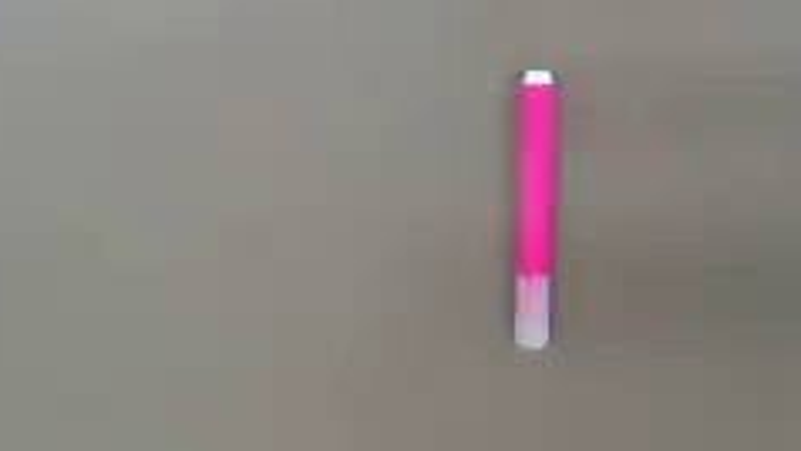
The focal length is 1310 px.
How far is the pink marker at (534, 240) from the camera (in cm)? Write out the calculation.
True size ~ 13.2 cm
Endpoints: (533, 348), (538, 72)
Size in the image = sqrt((538 - 533)**2 + (348 - 72)**2) = 276 px
Distance from the camera = focal length * true size / size in the image = 1310 * 13.2 / 276 = 62.7 cm
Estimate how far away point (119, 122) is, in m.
0.62
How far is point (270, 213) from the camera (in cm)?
62.3
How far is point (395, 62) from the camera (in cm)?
61.5
